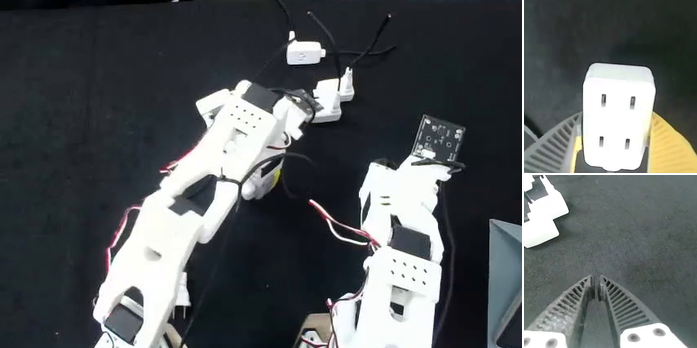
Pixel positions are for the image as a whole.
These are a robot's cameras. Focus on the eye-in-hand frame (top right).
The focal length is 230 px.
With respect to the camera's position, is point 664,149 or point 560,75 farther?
point 560,75

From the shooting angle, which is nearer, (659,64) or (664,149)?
(664,149)

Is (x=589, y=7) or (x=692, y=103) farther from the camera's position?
(x=692, y=103)

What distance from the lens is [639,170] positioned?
0.173 metres

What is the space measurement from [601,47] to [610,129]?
3.9 centimetres

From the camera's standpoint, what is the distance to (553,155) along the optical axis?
0.095 metres

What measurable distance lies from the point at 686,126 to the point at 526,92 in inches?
3.84

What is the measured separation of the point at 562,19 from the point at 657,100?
69mm

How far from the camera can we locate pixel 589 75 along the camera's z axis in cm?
10.0

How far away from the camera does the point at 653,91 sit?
9.9 centimetres

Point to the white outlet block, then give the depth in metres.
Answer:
(619, 115), 0.105 metres

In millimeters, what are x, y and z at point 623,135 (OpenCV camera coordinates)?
(6, 23, 111)

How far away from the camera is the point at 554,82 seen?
4.85 inches

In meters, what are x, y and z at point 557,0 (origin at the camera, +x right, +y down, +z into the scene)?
(-0.023, -0.037, 0.099)

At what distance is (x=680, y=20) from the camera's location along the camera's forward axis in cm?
10.8

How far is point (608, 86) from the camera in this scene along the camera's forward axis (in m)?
0.098

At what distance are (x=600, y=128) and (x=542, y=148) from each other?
2.7 cm

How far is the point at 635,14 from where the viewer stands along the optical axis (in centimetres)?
10.5
